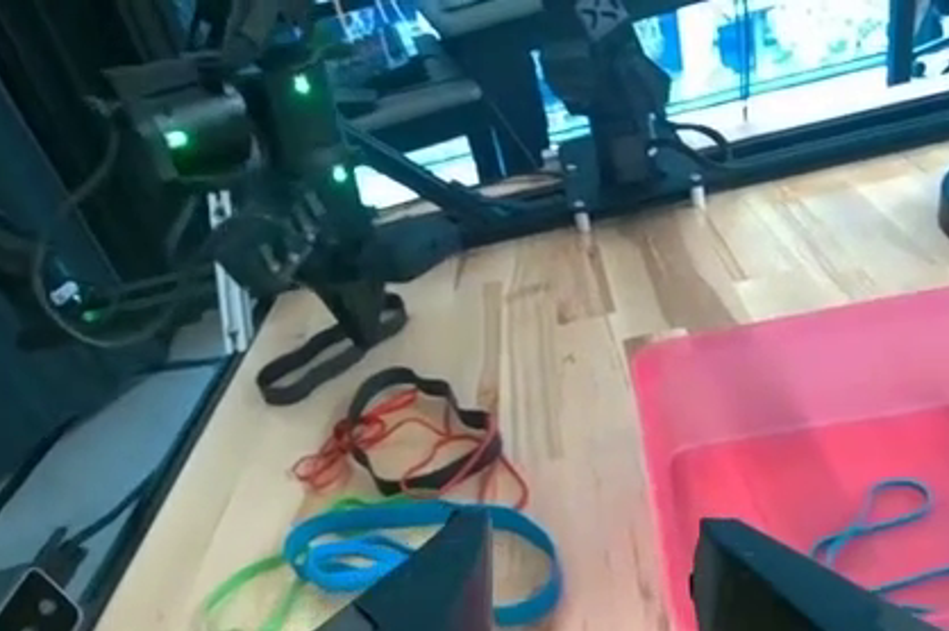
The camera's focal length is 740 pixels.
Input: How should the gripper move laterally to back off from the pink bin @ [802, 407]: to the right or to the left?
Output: left
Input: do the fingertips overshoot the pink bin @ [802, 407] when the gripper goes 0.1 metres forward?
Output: no
